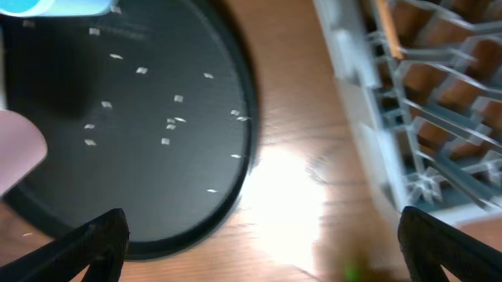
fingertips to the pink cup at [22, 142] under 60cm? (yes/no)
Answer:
yes
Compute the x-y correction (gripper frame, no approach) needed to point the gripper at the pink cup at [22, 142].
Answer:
left: 21.1cm, down: 3.4cm
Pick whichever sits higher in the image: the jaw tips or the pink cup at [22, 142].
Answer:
the pink cup at [22, 142]
